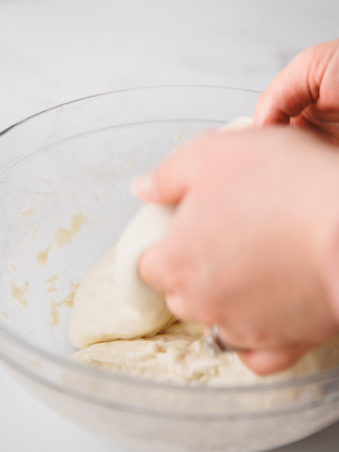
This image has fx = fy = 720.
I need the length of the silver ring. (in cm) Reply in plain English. I'd say 2.0cm.
